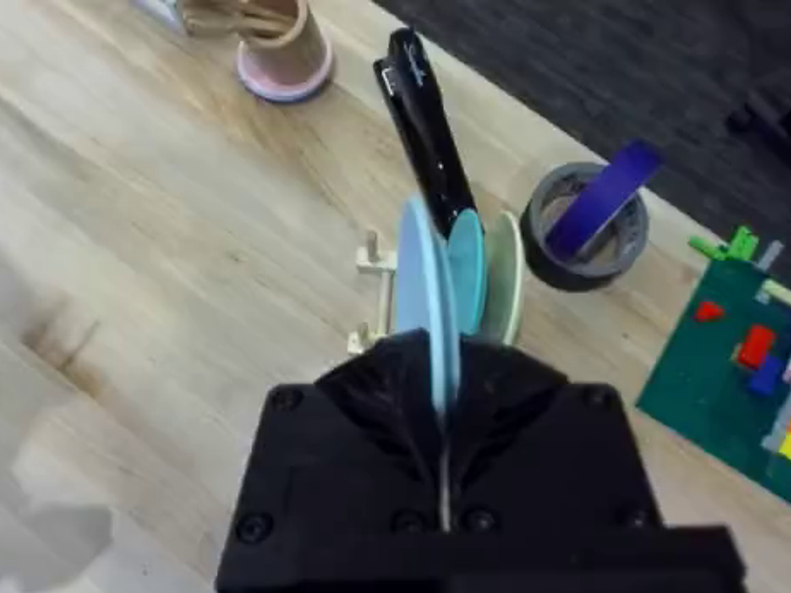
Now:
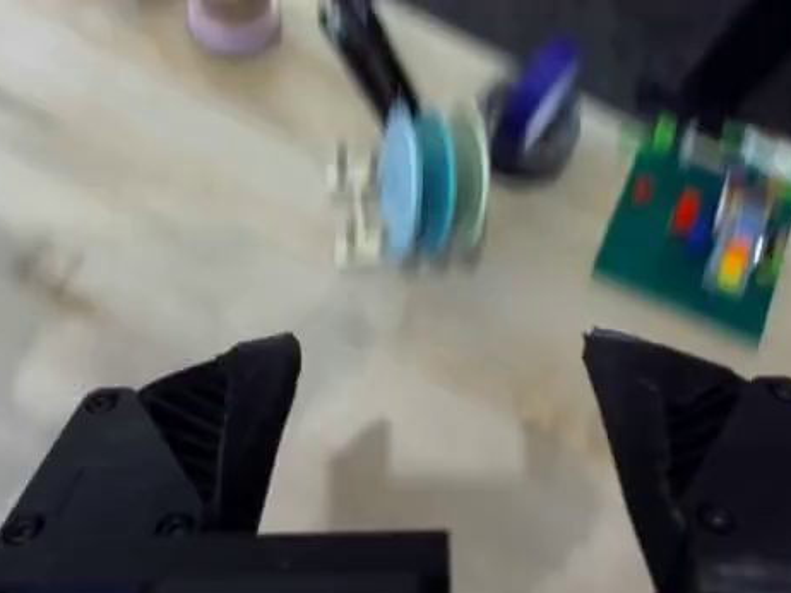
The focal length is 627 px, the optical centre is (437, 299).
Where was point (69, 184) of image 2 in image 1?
[94, 245]
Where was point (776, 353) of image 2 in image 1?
out of view
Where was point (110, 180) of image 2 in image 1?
[135, 245]
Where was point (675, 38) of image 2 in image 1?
[780, 74]
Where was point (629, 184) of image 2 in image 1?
[692, 308]
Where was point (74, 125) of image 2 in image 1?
[108, 181]
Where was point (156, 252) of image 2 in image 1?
[171, 330]
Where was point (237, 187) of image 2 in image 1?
[263, 267]
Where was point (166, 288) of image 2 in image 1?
[176, 372]
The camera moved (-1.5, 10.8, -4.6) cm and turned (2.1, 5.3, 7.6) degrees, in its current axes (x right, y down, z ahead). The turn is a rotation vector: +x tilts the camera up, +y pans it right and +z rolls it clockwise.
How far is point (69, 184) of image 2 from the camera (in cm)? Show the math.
Match in image 1: (94, 245)
Lens distortion: small
With the camera's turn undone = (94, 245) rotated by (-2.1, -5.3, -7.6) degrees = (12, 318)
Disparity in y = 318 − 184 = 134 px
Pixels from centre = 318 − 299 = 19 px
Depth = (focal length × move down − pixels from centre × move ahead) / disparity = (627 × 10.8 − 19 × (-4.6)) / 134 = (6771.6 − (-87.4)) / 134 = 6859 / 134 = 51.2 cm
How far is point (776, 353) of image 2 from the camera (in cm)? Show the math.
Match in image 1: out of view, so can't triangulate
Depth ≈ 54.3 cm
